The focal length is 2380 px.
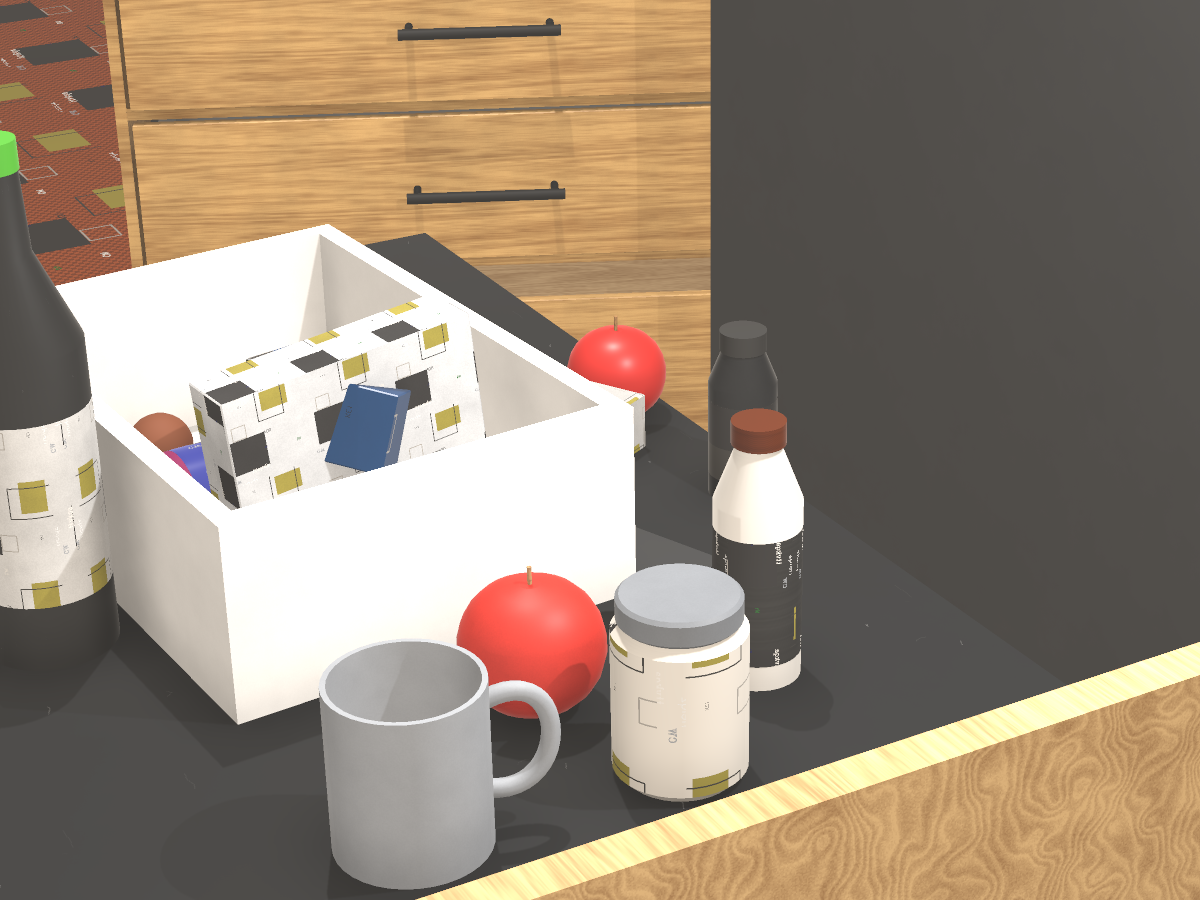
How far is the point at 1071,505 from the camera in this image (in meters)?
1.750

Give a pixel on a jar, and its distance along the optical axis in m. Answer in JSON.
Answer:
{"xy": [679, 682], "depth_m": 1.179}

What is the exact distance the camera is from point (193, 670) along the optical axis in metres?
1.330

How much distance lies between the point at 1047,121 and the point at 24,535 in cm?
78.0

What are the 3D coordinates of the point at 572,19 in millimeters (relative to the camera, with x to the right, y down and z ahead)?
(-27, -423, 2345)

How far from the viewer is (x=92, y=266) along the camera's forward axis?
153.67 inches

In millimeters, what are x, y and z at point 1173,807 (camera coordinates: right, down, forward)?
(233, 146, 970)

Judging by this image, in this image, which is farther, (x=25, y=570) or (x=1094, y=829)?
(x=25, y=570)

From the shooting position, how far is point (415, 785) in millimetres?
1127

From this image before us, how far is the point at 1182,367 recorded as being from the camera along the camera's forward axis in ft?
5.266

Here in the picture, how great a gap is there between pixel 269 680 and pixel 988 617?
0.763m

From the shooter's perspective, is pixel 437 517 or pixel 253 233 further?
pixel 253 233

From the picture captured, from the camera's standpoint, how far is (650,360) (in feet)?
5.287

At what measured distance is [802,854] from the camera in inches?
34.53

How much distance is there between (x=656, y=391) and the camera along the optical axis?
1.620 metres

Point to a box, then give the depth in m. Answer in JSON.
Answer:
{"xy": [305, 391], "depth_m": 1.340}

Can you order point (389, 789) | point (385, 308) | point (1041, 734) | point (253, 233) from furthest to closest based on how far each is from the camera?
point (253, 233) → point (385, 308) → point (389, 789) → point (1041, 734)

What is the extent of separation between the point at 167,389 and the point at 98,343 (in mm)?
63

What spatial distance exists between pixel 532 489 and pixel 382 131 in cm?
110.7
